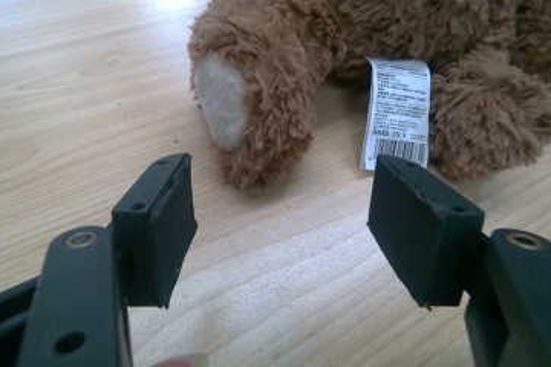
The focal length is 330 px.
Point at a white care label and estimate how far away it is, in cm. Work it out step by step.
Location: (400, 89)
Edges: (369, 113), (427, 116)
Span in pixels = sqrt((427 - 369)**2 + (116 - 113)**2) = 58 px
Actual span ~ 3.2 cm
Distance from the camera = focal length * actual span / span in pixels = 330 * 3.2 / 58 = 18.2 cm
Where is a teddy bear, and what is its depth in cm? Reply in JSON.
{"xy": [499, 48], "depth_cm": 18.7}
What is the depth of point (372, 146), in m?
0.18
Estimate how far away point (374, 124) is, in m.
0.18
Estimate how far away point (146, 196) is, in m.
0.08
